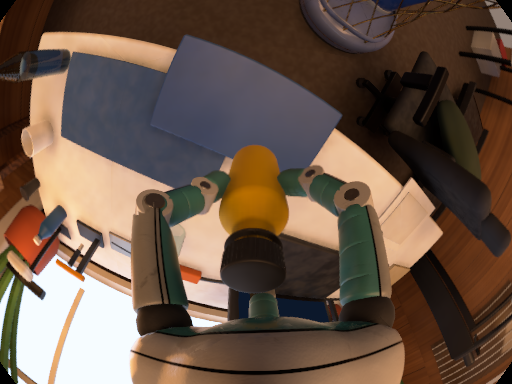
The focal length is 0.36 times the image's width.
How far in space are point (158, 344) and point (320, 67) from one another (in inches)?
46.98

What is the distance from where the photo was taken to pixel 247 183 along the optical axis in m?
0.105

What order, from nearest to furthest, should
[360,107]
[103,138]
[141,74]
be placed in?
[141,74], [103,138], [360,107]

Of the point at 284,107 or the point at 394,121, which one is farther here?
the point at 394,121

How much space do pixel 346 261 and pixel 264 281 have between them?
0.038m

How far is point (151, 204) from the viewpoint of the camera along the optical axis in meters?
0.070

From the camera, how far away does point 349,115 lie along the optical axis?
3.340 ft

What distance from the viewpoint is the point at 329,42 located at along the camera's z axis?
0.725m

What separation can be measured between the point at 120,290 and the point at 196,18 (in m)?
1.592

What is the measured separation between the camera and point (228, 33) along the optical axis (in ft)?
2.431

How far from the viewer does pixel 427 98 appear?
382 millimetres

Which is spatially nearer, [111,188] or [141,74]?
[141,74]

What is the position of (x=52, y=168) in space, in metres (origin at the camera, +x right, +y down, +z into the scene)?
(-0.678, -0.078, 0.342)

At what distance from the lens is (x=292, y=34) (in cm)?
75.3

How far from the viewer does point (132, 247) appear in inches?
2.22

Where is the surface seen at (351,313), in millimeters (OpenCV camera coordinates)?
(28, 35, 41)

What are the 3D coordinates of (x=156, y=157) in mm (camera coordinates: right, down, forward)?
(-212, -74, 351)

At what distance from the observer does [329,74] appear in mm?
881

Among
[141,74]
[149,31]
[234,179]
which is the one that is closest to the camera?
[234,179]

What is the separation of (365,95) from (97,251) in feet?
5.508

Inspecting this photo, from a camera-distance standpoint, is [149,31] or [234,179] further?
[149,31]

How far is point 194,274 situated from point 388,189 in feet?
2.219

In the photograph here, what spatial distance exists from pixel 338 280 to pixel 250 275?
0.744 m
